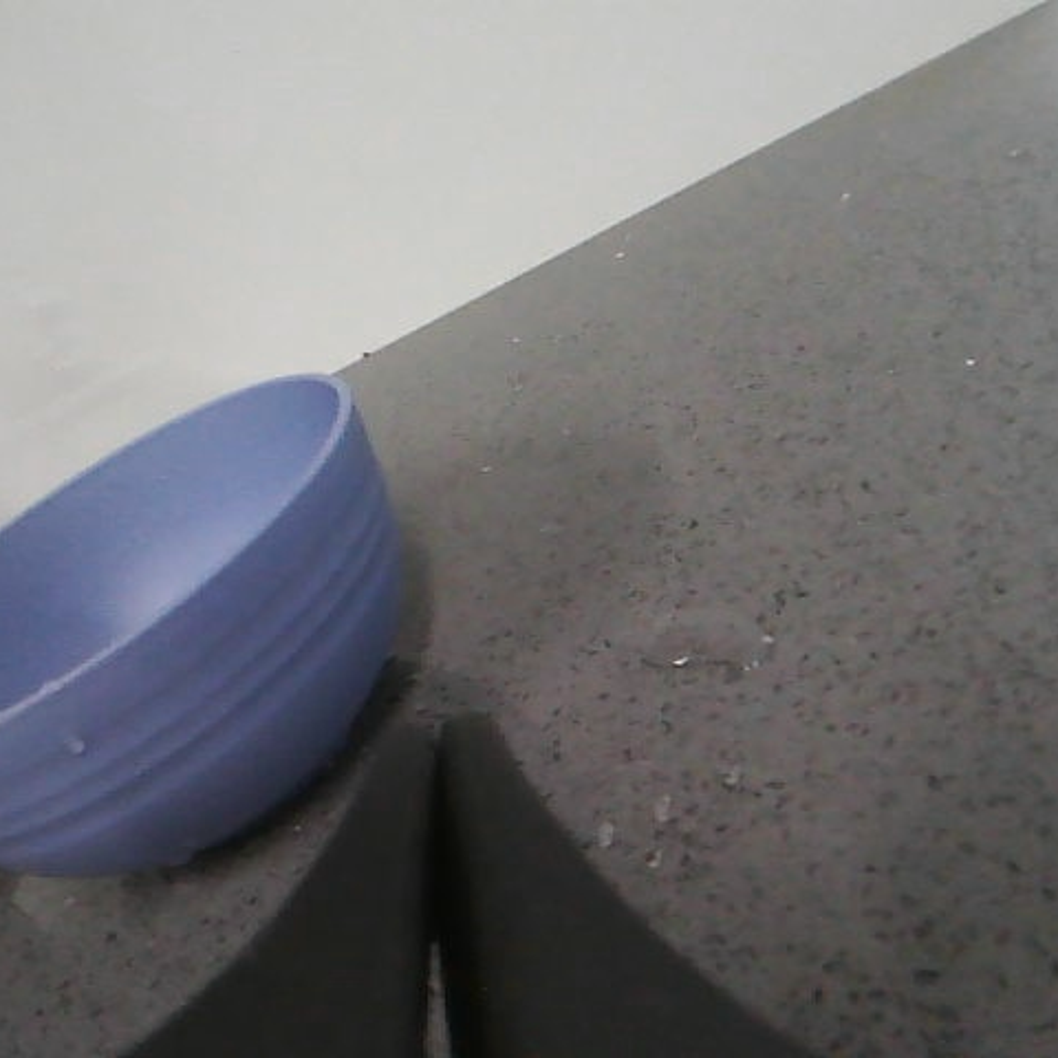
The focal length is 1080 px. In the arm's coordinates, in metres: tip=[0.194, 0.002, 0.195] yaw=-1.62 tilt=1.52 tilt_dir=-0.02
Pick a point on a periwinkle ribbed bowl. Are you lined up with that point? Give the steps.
Periwinkle ribbed bowl: at (115, 649)
Going straight down, the gripper lands: below the image
Gap right in the image ≈ -0.066 m
Gap up in the image ≈ 0.076 m
Image right, in the arm's axes = (cos(yaw), sin(yaw)) = (cos(-1.62), sin(-1.62)) = (-0.049, -0.999)
Image up, in the arm's axes = (-sin(yaw), cos(yaw)) = (0.999, -0.049)
Move = gap right * image right + gap up * image up = -0.066 * (-0.049, -0.999) + 0.076 * (0.999, -0.049) = (0.079, 0.062) m
Target = tip + move = (0.194, 0.002) + (0.079, 0.062) = (0.273, 0.064) m
Distance to move = sqrt(0.079^2 + 0.062^2) = 0.100 m
Lined up (within 0.02 m)? 0.100 >= 0.02, so no
